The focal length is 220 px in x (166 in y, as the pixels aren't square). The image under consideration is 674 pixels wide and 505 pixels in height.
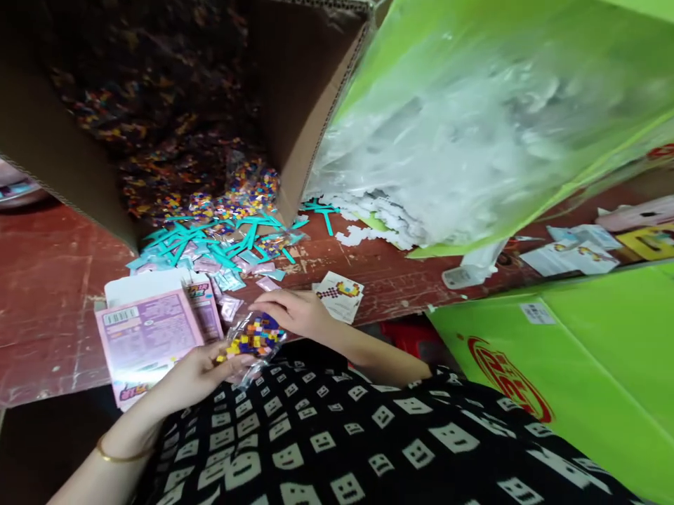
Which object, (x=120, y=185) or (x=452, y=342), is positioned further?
(x=452, y=342)

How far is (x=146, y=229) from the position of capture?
409 mm

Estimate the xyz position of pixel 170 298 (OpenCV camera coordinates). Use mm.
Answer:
(-282, 105, 322)

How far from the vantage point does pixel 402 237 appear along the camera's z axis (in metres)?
0.623

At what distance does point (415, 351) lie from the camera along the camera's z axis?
1030 millimetres

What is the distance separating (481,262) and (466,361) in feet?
1.189

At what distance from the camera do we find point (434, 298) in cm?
59.5

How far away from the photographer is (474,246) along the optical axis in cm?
50.8

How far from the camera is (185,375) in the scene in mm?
217

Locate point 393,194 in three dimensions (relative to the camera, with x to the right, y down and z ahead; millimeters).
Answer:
(133, -197, 599)

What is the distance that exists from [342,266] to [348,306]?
131 millimetres

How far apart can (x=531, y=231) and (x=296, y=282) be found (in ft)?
2.618

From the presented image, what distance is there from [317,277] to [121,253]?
1.438 ft

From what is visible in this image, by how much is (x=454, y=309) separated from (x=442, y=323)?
3.79 inches

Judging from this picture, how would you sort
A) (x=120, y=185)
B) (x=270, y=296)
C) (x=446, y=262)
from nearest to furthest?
(x=270, y=296) → (x=120, y=185) → (x=446, y=262)

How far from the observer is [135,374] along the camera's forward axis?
26.1cm

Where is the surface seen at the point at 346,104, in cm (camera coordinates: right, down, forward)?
(1.5, -39.3, 44.4)

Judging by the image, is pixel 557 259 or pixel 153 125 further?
pixel 557 259

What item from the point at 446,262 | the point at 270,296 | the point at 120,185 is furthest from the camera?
the point at 446,262

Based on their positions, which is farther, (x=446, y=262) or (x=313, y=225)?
(x=446, y=262)

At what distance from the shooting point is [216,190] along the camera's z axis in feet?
1.623

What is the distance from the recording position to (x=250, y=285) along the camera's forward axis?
1.458 feet

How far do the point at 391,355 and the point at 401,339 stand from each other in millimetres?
899
